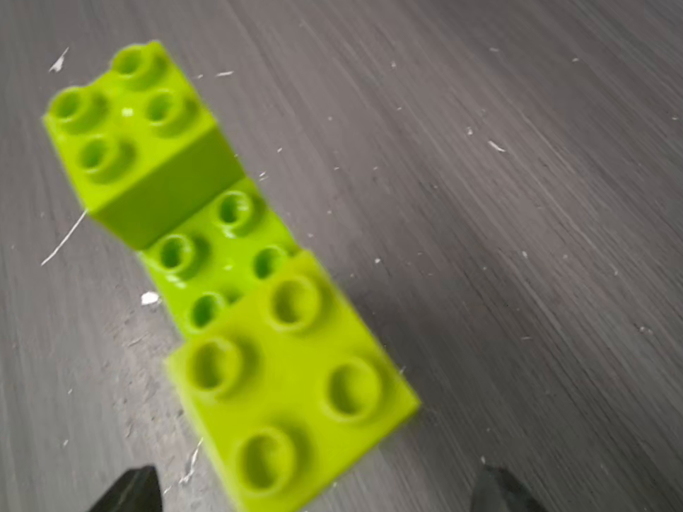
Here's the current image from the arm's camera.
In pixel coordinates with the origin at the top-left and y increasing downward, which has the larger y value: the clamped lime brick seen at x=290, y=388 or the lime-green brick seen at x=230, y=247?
the clamped lime brick

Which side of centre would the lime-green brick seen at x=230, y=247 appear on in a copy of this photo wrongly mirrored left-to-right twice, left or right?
left

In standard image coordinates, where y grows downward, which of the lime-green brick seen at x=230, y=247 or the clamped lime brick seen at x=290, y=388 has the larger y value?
the clamped lime brick

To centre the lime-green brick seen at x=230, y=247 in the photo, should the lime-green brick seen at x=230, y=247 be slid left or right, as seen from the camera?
right

